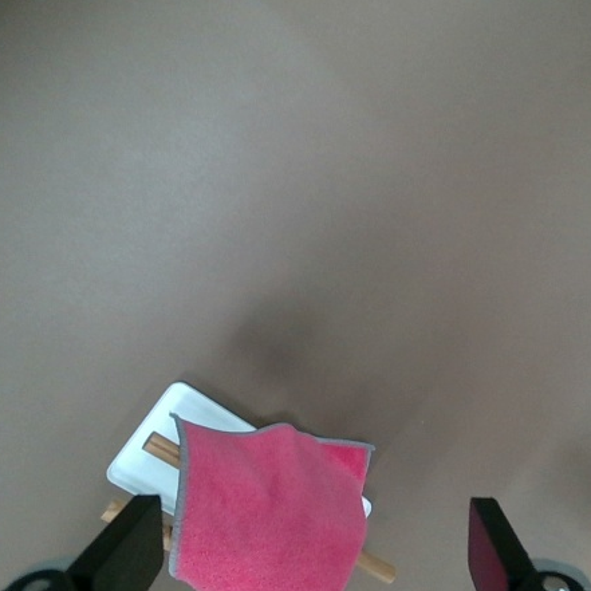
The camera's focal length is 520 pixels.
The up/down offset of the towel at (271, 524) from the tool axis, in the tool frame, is 4.6 inches down.
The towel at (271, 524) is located 9.7 inches from the end effector's fingertips.
